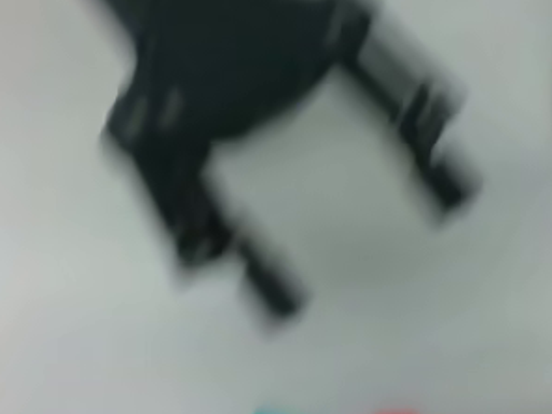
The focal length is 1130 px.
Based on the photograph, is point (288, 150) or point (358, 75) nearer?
point (358, 75)

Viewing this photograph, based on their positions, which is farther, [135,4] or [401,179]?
[401,179]

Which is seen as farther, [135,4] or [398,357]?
[398,357]

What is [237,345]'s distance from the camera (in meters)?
0.42

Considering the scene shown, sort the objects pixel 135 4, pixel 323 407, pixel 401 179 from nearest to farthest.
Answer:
pixel 135 4 < pixel 323 407 < pixel 401 179

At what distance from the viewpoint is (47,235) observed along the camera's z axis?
0.45m

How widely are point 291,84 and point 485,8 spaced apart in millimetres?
244

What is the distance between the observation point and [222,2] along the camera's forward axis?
325mm

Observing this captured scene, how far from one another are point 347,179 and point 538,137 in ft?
0.28

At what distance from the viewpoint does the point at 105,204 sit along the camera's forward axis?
1.516 feet

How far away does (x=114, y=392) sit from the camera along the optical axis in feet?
1.34

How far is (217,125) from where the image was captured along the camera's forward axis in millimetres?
307

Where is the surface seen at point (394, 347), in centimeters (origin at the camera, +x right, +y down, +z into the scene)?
(4.4, 5.3, 42.0)

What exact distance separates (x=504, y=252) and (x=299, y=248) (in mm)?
81

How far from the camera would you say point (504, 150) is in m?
0.48

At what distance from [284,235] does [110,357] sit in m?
0.09

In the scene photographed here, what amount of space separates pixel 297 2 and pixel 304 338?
5.69 inches

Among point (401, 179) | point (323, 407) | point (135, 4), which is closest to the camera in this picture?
point (135, 4)

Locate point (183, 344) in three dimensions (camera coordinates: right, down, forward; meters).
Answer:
(-0.035, 0.051, 0.422)

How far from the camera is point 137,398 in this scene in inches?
16.09

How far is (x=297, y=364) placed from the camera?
1.366 ft

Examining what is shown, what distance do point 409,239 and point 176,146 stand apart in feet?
0.55

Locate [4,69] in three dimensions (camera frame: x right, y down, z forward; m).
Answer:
(-0.120, -0.061, 0.508)
